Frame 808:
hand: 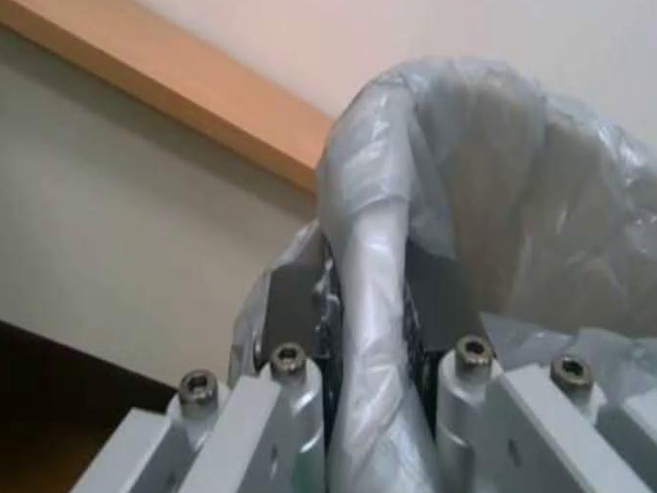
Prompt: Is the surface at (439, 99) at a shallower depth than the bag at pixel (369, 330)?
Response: No.

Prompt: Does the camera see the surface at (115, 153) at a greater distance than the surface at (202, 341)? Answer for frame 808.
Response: No.

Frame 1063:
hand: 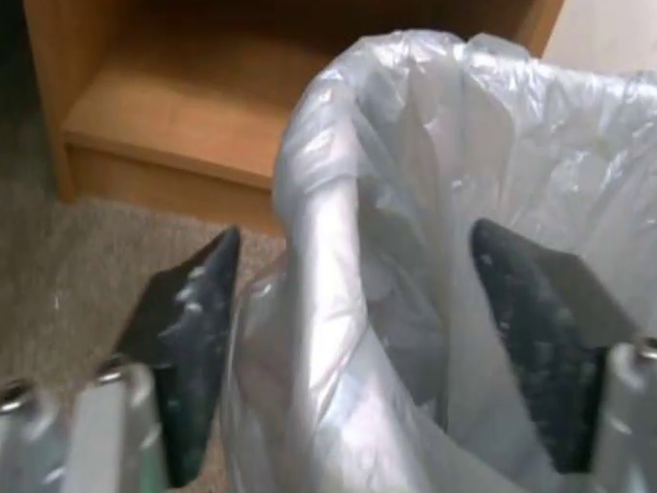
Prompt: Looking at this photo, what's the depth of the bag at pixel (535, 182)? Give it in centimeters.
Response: About 16.5cm.

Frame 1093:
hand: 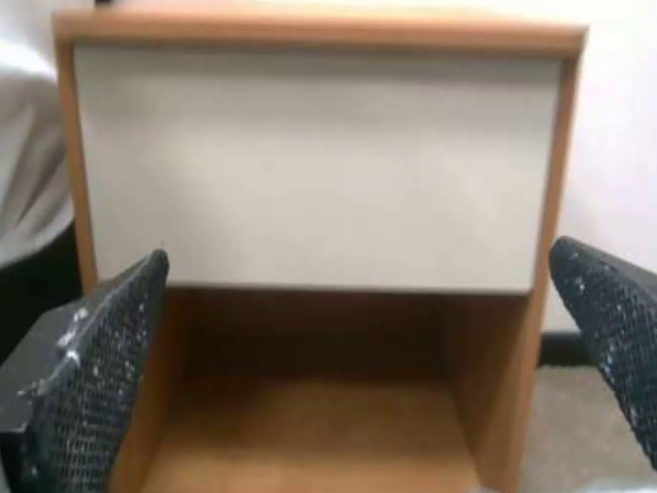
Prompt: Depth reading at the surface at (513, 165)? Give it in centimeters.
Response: About 37.3cm.

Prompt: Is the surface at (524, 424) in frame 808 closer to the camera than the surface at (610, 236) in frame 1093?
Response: Yes.

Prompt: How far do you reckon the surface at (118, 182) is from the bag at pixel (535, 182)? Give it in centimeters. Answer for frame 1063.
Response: About 40.3cm.

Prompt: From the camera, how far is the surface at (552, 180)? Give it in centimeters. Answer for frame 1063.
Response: About 16.5cm.

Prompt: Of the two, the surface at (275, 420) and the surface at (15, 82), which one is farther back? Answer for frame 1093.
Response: The surface at (275, 420).

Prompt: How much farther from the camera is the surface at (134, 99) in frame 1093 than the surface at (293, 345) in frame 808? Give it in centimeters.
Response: 24.3cm.

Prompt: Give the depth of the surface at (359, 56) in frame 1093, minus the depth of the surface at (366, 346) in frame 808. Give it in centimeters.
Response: 23.0cm.

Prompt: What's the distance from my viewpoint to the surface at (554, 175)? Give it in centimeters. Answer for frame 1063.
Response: About 16.5cm.

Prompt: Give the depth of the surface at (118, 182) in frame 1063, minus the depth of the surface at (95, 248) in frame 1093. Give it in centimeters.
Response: 6.7cm.

